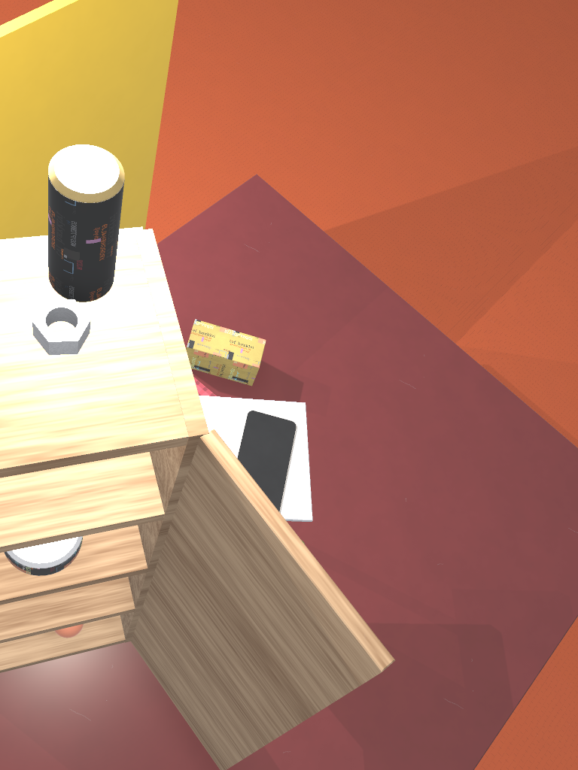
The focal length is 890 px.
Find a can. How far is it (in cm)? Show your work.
Pixel: (83, 221)
Edges: (48, 223), (119, 223)
Span in the image = 119 - 48 = 71 px
Actual span ≈ 5.2 cm
Depth = focal length · actual span / span in the image = 890 · 5.2 / 71 = 65.2 cm
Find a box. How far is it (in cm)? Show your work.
Pixel: (224, 352)
Edges: (217, 375), (230, 330)
Span in the image = √((230 - 217)² + (375 - 330)²) = 47 px
Actual span ≈ 8.3 cm
Depth = focal length · actual span / span in the image = 890 · 8.3 / 47 = 157.2 cm
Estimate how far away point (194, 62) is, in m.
3.015
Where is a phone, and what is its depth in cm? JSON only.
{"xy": [267, 452], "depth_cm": 124.7}
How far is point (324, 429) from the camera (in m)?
1.541
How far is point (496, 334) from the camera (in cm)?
274.8
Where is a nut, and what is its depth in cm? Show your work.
Pixel: (65, 314)
Edges: (32, 327), (89, 327)
Span in the image = 89 - 32 = 57 px
Actual span ≈ 4.3 cm
Depth = focal length · actual span / span in the image = 890 · 4.3 / 57 = 67.1 cm
